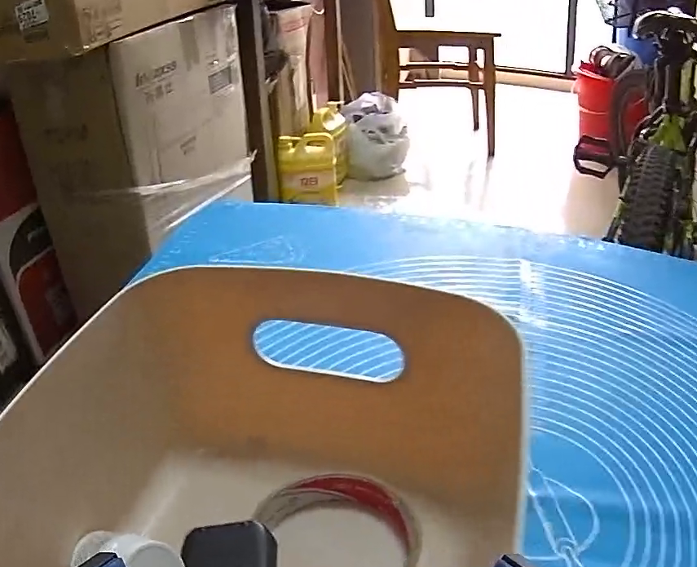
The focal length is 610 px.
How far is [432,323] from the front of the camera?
0.291m

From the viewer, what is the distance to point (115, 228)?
102.2cm

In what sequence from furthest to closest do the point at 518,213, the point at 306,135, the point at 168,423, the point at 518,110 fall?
the point at 518,110
the point at 518,213
the point at 306,135
the point at 168,423

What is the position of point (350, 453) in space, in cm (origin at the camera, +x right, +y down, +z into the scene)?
(0.1, 9.5, 33.3)

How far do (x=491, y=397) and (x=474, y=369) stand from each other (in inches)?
0.65

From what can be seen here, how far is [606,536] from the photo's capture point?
0.968ft

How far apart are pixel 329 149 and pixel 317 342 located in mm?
1161

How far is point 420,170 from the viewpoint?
1.940 metres

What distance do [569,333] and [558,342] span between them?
0.049 feet

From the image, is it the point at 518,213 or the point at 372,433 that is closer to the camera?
the point at 372,433

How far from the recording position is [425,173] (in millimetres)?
1925

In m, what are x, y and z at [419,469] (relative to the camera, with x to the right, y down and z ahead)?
(0.039, 0.100, 0.321)

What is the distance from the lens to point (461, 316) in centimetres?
28.3

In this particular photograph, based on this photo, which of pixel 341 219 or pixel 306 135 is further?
pixel 306 135

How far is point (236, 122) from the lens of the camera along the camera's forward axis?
4.024ft

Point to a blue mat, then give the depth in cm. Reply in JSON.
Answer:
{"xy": [689, 436], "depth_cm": 35.6}

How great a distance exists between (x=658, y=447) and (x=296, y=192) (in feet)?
4.226

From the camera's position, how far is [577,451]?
13.77 inches
